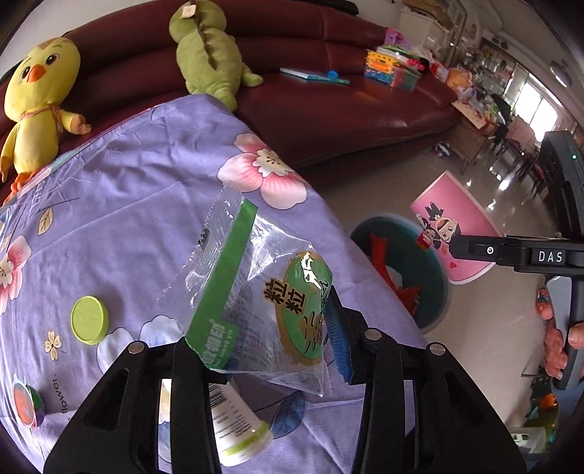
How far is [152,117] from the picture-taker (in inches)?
14.36

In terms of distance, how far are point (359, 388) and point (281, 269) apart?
0.567ft

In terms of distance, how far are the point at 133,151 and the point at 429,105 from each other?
5.208ft

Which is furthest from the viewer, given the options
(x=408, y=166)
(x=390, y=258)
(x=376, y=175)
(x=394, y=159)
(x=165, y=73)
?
(x=408, y=166)

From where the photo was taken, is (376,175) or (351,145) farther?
(376,175)

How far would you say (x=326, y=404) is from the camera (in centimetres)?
16.2

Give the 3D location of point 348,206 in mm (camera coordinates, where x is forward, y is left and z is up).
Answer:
(981, -289, 137)

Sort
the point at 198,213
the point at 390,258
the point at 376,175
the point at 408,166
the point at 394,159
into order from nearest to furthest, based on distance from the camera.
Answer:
the point at 198,213 → the point at 390,258 → the point at 394,159 → the point at 376,175 → the point at 408,166

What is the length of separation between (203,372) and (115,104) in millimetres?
929

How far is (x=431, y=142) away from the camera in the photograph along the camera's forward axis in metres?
1.161

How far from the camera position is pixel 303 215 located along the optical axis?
27.6cm

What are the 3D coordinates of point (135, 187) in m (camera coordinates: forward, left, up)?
(0.276, 0.222, 0.075)

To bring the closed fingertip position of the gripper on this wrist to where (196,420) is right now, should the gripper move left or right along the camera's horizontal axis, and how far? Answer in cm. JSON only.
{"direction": "left", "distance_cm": 2.3}

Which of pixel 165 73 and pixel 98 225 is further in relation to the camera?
pixel 165 73

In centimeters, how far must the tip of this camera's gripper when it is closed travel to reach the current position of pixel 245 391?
11.3

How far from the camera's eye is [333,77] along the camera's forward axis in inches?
34.27

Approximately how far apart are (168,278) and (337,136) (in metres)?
0.621

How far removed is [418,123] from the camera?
889 mm

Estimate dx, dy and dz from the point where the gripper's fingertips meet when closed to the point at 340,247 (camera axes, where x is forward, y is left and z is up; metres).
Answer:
(0.122, -0.064, 0.023)

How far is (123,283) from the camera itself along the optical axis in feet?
0.659

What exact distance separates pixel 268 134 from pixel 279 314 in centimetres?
54.4

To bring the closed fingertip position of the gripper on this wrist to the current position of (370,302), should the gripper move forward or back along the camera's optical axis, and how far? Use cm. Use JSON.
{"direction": "forward", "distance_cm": 9.2}

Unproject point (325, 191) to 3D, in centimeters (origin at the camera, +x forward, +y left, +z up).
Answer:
(101.3, -18.7, 21.1)

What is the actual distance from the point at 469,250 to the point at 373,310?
4.68 inches

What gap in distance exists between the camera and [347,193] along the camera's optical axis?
3.375 feet

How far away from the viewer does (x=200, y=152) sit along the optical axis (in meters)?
0.309
